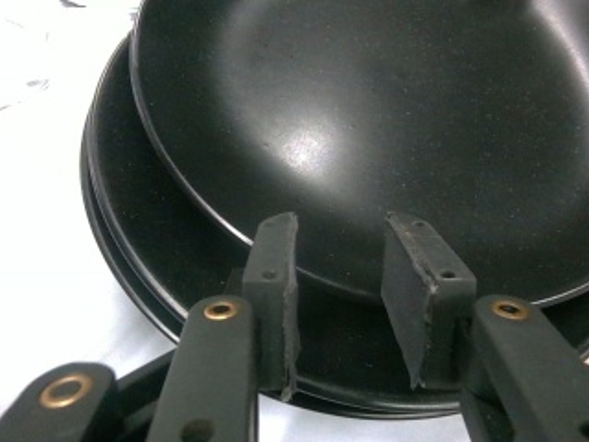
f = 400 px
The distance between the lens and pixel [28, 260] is 147 millimetres.
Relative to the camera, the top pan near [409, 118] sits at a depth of 175 millimetres.
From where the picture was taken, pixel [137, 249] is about 103 millimetres away.
